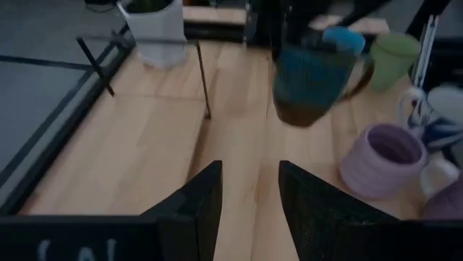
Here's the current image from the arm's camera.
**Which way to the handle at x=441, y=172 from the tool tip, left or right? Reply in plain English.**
I'd say right.

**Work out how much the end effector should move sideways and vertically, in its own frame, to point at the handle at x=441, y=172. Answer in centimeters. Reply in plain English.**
It's 29.2 cm right and 11.4 cm down in the gripper's frame.

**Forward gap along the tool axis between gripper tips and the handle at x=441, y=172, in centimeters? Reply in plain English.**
I'd say 20.1 cm.

